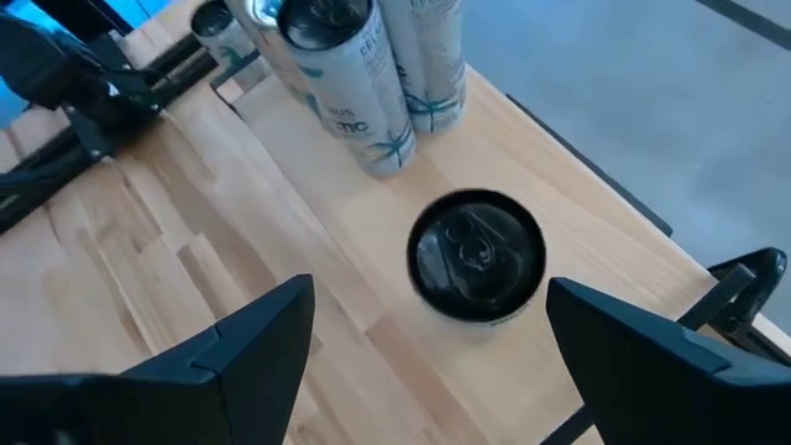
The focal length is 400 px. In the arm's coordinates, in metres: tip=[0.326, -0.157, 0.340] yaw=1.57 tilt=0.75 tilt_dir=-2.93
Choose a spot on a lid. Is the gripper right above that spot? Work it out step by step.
Lid: at (476, 251)
Spot straight below the gripper: (455, 314)
Gap right in the image ≈ 0.010 m
Gap up in the image ≈ 0.024 m
Image right, in the arm's axes = (cos(yaw), sin(yaw)) = (cos(1.57), sin(1.57)) = (0.001, 1.000)
Image up, in the arm's axes = (-sin(yaw), cos(yaw)) = (-1.000, 0.001)
Move = gap right × image right + gap up × image up = 0.010 × (0.001, 1.000) + 0.024 × (-1.000, 0.001) = (-0.024, 0.010) m
Goal = tip + move = (0.326, -0.157) + (-0.024, 0.010) = (0.302, -0.147) m
Length of the move = √((-0.024)² + 0.010²) = 0.026 m
Lined up (within 0.02 m)? 0.026 ≥ 0.02, so no
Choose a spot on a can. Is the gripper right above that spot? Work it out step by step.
Can: at (334, 30)
Spot straight below the gripper: (455, 314)
Gap right in the image ≈ -0.055 m
Gap up in the image ≈ 0.146 m
Image right, in the arm's axes = (cos(yaw), sin(yaw)) = (cos(1.57), sin(1.57)) = (0.001, 1.000)
Image up, in the arm's axes = (-sin(yaw), cos(yaw)) = (-1.000, 0.001)
Move = gap right × image right + gap up × image up = -0.055 × (0.001, 1.000) + 0.146 × (-1.000, 0.001) = (-0.146, -0.055) m
Goal = tip + move = (0.326, -0.157) + (-0.146, -0.055) = (0.180, -0.212) m
Length of the move = √((-0.146)² + (-0.055)²) = 0.156 m
Lined up (within 0.02 m)? 0.156 ≥ 0.02, so no
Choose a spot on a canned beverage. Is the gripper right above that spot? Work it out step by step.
Canned beverage: at (218, 31)
Spot straight below the gripper: (455, 314)
Gap right in the image ≈ -0.251 m
Gap up in the image ≈ 0.328 m
Image right, in the arm's axes = (cos(yaw), sin(yaw)) = (cos(1.57), sin(1.57)) = (0.001, 1.000)
Image up, in the arm's axes = (-sin(yaw), cos(yaw)) = (-1.000, 0.001)
Move = gap right × image right + gap up × image up = -0.251 × (0.001, 1.000) + 0.328 × (-1.000, 0.001) = (-0.328, -0.251) m
Goal = tip + move = (0.326, -0.157) + (-0.328, -0.251) = (-0.002, -0.408) m
Length of the move = √((-0.328)² + (-0.251)²) = 0.413 m
Lined up (within 0.02 m)? 0.413 ≥ 0.02, so no
